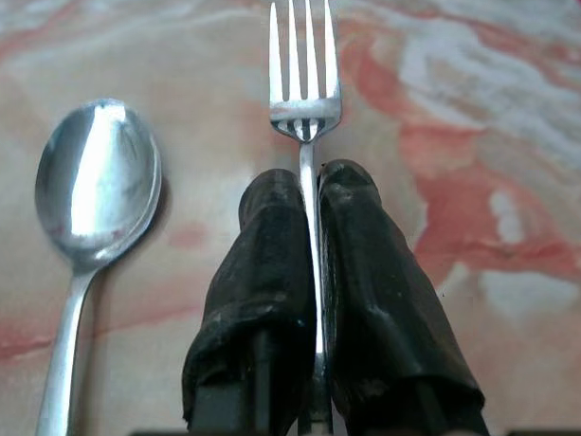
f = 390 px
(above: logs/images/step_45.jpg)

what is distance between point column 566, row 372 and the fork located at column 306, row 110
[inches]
4.5 inches
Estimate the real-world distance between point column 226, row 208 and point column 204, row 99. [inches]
2.5 inches
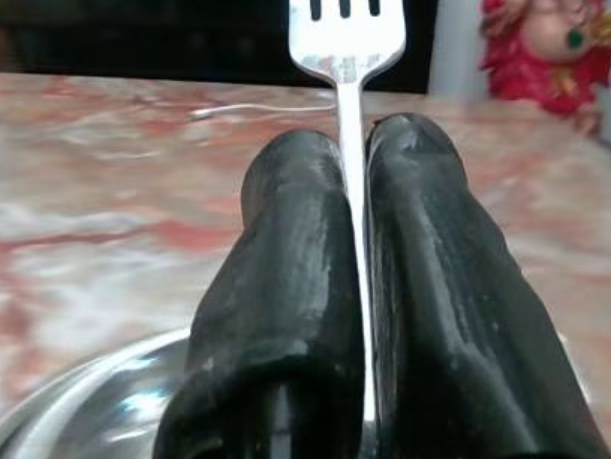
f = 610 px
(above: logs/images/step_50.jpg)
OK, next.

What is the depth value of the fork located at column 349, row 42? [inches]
4.7 inches
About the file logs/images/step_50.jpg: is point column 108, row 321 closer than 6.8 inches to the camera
no
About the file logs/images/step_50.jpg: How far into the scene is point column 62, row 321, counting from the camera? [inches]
13.1 inches
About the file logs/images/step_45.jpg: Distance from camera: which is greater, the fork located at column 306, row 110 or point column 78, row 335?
the fork located at column 306, row 110
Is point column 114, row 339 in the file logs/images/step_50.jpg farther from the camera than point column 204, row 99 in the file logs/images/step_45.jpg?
yes
